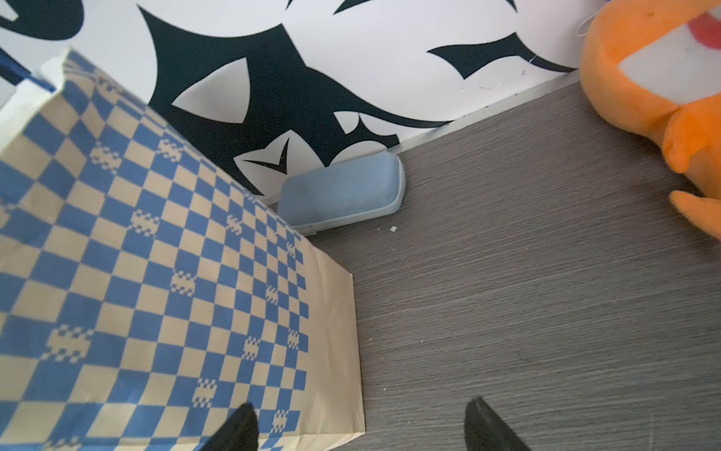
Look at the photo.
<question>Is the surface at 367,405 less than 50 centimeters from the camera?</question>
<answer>Yep</answer>
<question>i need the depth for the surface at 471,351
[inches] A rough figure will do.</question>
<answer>I'd say 10 inches.</answer>
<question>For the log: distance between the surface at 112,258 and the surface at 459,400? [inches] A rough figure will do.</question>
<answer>Straight line: 10 inches.</answer>
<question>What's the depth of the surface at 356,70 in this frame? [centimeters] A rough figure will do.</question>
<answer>It's about 36 centimeters away.</answer>
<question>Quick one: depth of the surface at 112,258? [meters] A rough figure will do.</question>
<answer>Around 0.14 meters.</answer>
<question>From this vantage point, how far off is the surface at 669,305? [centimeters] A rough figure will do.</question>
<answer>Close to 21 centimeters.</answer>
